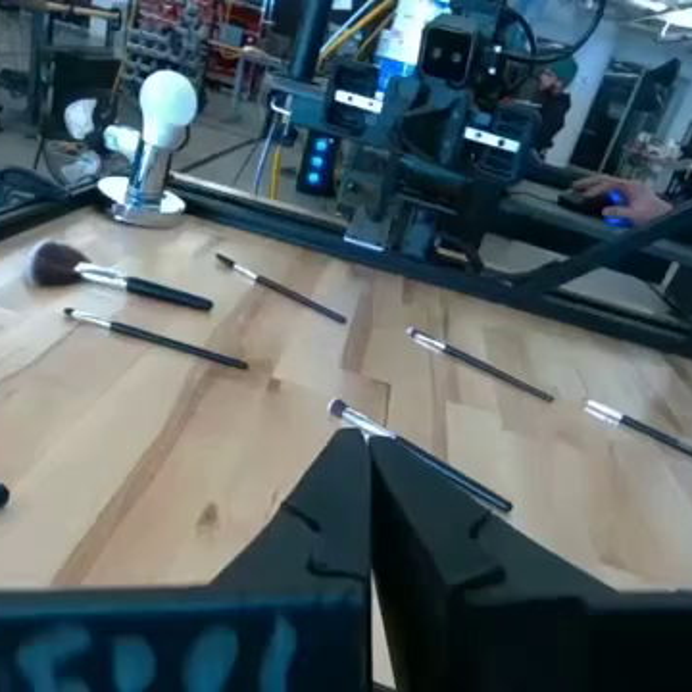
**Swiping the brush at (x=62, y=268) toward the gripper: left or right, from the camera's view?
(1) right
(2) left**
1

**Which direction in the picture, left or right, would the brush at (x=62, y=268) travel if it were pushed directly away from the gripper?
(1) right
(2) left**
2

